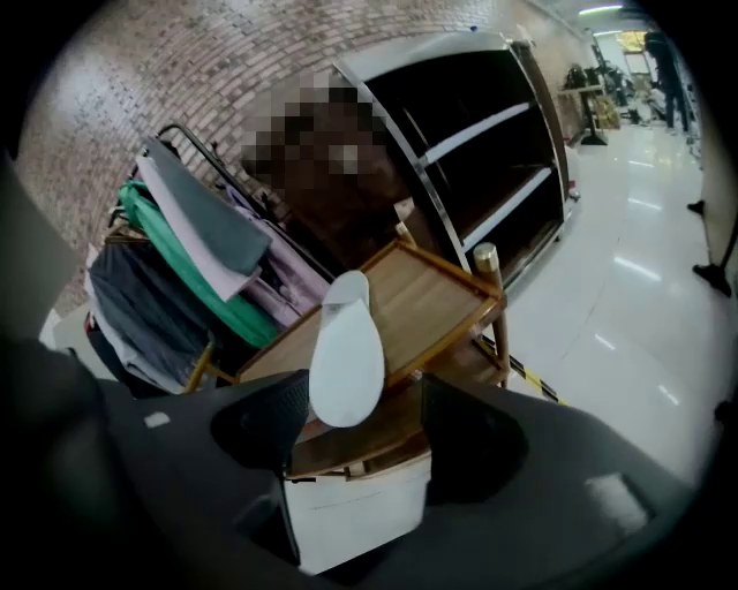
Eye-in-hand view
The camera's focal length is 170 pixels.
**In this picture, how far from the camera is the spot at pixel [424, 262]? Use m. Reply in plain English.**
0.289 meters, roughly.

**Pick the farther one: the spot at pixel [296, 357] or the spot at pixel [504, 305]. Reply in plain English.**
The spot at pixel [296, 357] is further away.

**farther from camera: the spot at pixel [390, 263] or the spot at pixel [466, 300]? Reply in plain English.**
The more distant is the spot at pixel [390, 263].

**Which is farther out, the spot at pixel [321, 307] or the spot at pixel [484, 316]? Reply in plain English.**
The spot at pixel [321, 307] lies farther out.

**I want to know how far the spot at pixel [484, 316] is from the spot at pixel [390, 263]. Use m. Reply in plain English.**
~0.229 meters

